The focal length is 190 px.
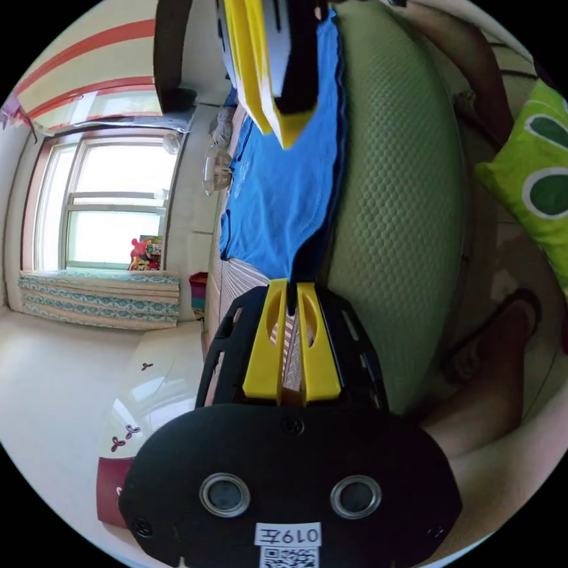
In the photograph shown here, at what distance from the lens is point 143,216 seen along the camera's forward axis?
250.1cm

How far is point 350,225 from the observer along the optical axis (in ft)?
0.79

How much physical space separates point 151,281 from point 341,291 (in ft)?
9.87

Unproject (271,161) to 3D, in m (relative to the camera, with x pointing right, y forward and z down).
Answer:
(-0.034, 0.443, -0.333)

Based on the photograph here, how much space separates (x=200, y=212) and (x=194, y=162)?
0.86 meters

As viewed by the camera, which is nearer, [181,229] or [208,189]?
[208,189]

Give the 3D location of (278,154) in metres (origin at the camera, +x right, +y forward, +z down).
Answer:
(-0.015, 0.407, -0.330)

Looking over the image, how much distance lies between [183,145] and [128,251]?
6.428 feet

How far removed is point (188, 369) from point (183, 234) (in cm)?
197.7

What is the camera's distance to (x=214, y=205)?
2.63 m

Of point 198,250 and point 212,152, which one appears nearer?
point 212,152

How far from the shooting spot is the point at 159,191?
243.9 cm

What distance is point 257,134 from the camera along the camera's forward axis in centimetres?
59.8

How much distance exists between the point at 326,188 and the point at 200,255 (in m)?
2.86

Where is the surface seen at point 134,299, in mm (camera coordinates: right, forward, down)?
(-2343, 2336, 244)

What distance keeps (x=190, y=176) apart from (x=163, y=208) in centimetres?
66.6

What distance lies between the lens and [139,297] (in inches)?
93.06

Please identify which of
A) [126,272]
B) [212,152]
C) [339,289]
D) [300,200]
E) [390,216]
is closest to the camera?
[390,216]

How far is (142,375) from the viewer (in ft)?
5.02

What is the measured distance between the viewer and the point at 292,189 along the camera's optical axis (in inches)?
13.20

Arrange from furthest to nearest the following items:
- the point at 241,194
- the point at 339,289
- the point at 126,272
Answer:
the point at 126,272 > the point at 241,194 > the point at 339,289

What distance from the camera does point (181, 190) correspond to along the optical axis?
242.3 centimetres

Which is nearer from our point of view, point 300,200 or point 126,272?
point 300,200
